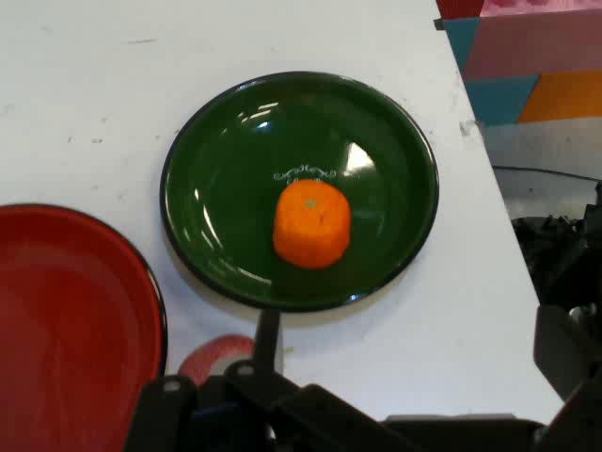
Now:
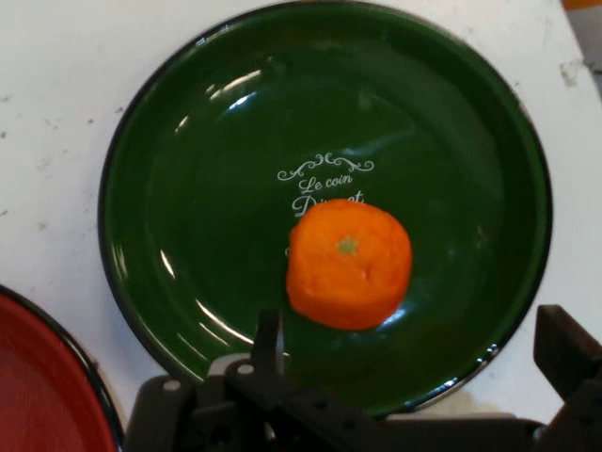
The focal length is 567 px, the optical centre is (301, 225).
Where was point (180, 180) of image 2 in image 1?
[211, 173]
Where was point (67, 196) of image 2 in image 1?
[138, 179]
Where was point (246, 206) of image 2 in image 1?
[252, 191]
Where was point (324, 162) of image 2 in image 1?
[304, 170]
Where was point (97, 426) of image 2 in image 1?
[148, 301]
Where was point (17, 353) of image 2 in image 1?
[100, 262]
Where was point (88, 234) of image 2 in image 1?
[149, 202]
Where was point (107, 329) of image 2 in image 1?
[156, 258]
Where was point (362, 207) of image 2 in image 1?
[321, 184]
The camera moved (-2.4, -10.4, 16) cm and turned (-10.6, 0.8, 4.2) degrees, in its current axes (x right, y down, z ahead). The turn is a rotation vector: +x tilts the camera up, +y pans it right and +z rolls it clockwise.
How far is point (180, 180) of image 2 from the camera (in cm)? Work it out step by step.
Same point in image 1: (211, 173)
Lens distortion: small
Corrected for the turn = (211, 173) rotated by (10.6, -0.8, -4.2) degrees = (192, 71)
Disparity in y = 71 − 180 = -109 px
Pixels from centre = 71 − 225 = -154 px
Depth = (focal length × move down − pixels from centre × move ahead) / disparity = (567 × (-10.4) − (-154) × 16) / (-109) = (-5896.8 − (-2464)) / (-109) = -3432.8 / (-109) = 31.5 cm
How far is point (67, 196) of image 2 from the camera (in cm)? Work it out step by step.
Same point in image 1: (138, 179)
Lens distortion: small
Corrected for the turn = (138, 179) rotated by (10.6, -0.8, -4.2) degrees = (117, 83)
Disparity in y = 83 − 196 = -113 px
Pixels from centre = 83 − 225 = -142 px
Depth = (focal length × move down − pixels from centre × move ahead) / disparity = (567 × (-10.4) − (-142) × 16) / (-113) = (-5896.8 − (-2272)) / (-113) = -3624.8 / (-113) = 32.1 cm
